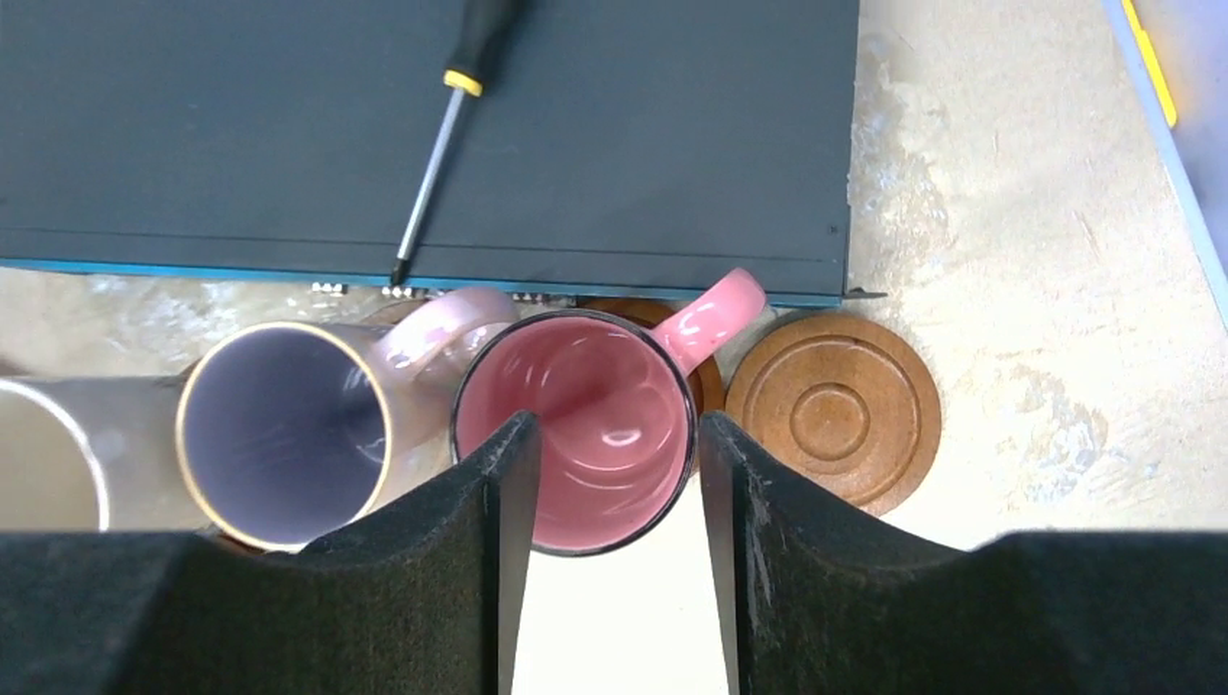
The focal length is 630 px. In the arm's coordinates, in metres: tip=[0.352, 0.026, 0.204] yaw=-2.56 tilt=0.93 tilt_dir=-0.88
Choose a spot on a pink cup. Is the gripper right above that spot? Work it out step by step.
Pink cup: pixel (633, 406)
Where the gripper would land: (674, 394)
Gap right in the image ≈ -0.020 m
Gap up in the image ≈ -0.006 m
Image right, in the arm's axes = (cos(yaw), sin(yaw)) = (cos(-2.56), sin(-2.56)) = (-0.836, -0.549)
Image up, in the arm's axes = (-sin(yaw), cos(yaw)) = (0.549, -0.836)
Move = gap right × image right + gap up × image up = -0.020 × (-0.836, -0.549) + (-0.006) × (0.549, -0.836) = (0.013, 0.016) m
Target = tip + move = (0.352, 0.026) + (0.013, 0.016) = (0.365, 0.042) m
Distance to move = √(0.013² + 0.016²) = 0.021 m
Lined up (within 0.02 m)? 0.021 ≥ 0.02, so no
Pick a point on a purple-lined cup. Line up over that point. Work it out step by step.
Purple-lined cup: pixel (317, 398)
Where the gripper would land: (674, 394)
Gap right in the image ≈ -0.167 m
Gap up in the image ≈ -0.001 m
Image right, in the arm's axes = (cos(yaw), sin(yaw)) = (cos(-2.56), sin(-2.56)) = (-0.836, -0.549)
Image up, in the arm's axes = (-sin(yaw), cos(yaw)) = (0.549, -0.836)
Move = gap right × image right + gap up × image up = -0.167 × (-0.836, -0.549) + (-0.001) × (0.549, -0.836) = (0.139, 0.093) m
Target = tip + move = (0.352, 0.026) + (0.139, 0.093) = (0.491, 0.119) m
Distance to move = √(0.139² + 0.093²) = 0.167 m
Lined up already (within 0.02 m)? 0.167 ≥ 0.02, so no
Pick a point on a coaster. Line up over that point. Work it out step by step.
Coaster: pixel (833, 391)
Where the gripper would land: (674, 394)
Gap right in the image ≈ 0.083 m
Gap up in the image ≈ 0.002 m
Image right, in the arm's axes = (cos(yaw), sin(yaw)) = (cos(-2.56), sin(-2.56)) = (-0.836, -0.549)
Image up, in the arm's axes = (-sin(yaw), cos(yaw)) = (0.549, -0.836)
Move = gap right × image right + gap up × image up = 0.083 × (-0.836, -0.549) + 0.002 × (0.549, -0.836) = (-0.068, -0.047) m
Target = tip + move = (0.352, 0.026) + (-0.068, -0.047) = (0.284, -0.021) m
Distance to move = √((-0.068)² + (-0.047)²) = 0.083 m
Lined up already (within 0.02 m)? 0.083 ≥ 0.02, so no
